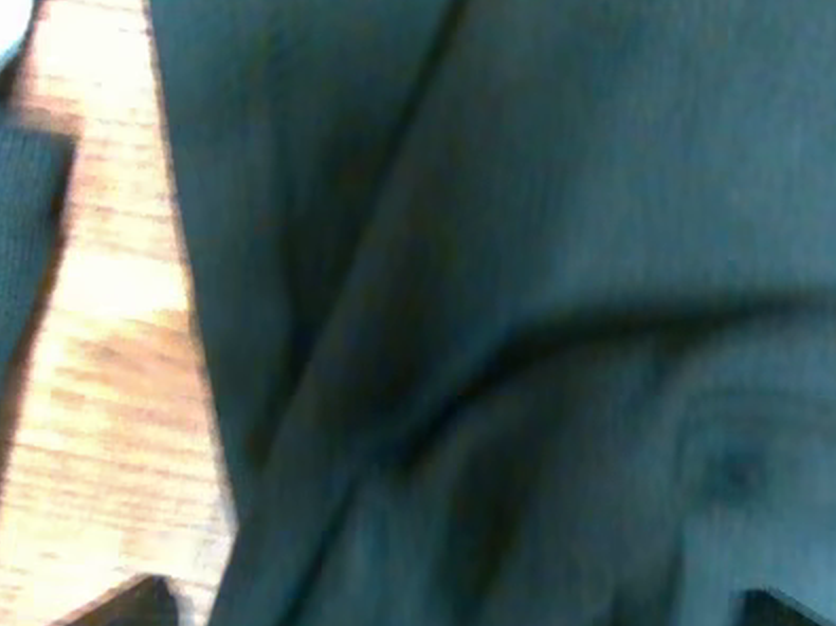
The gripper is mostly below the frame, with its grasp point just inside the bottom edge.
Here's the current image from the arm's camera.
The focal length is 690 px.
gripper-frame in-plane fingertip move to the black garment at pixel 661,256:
Right by 0.035 meters / up by 0.038 meters
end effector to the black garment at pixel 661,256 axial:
0.043 meters
